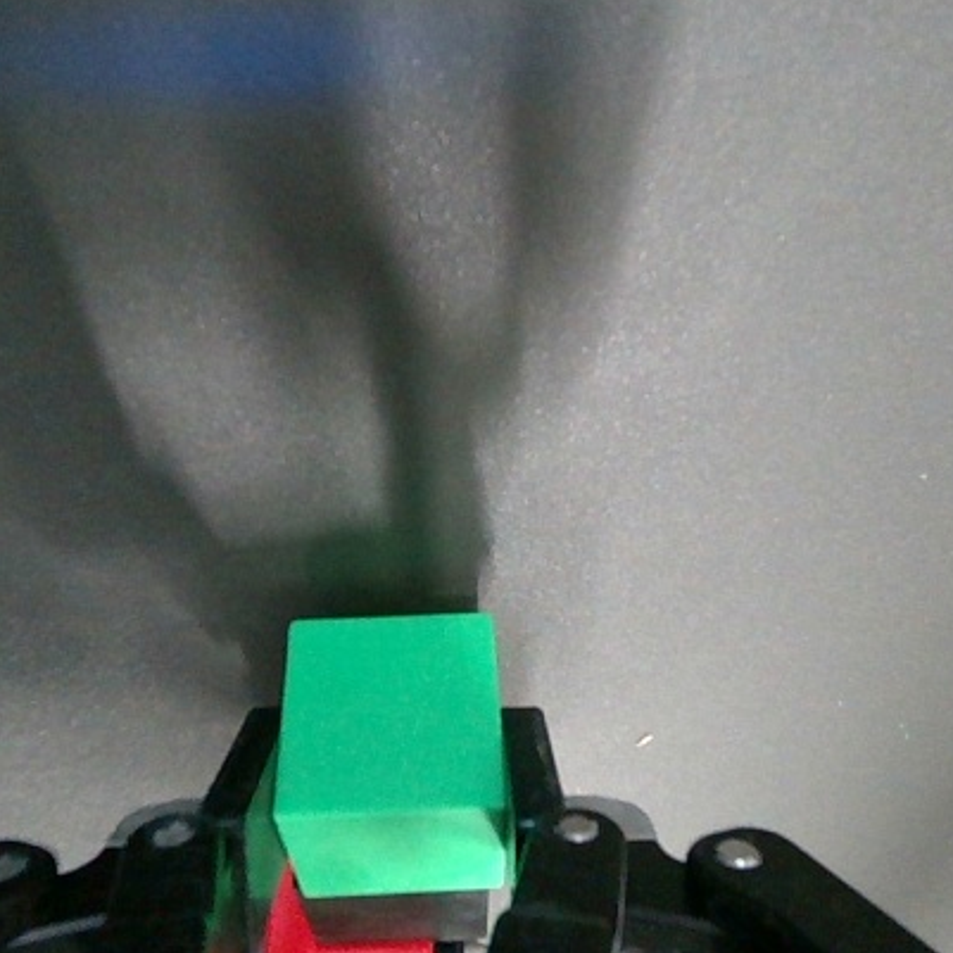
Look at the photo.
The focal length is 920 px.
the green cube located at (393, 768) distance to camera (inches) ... 5
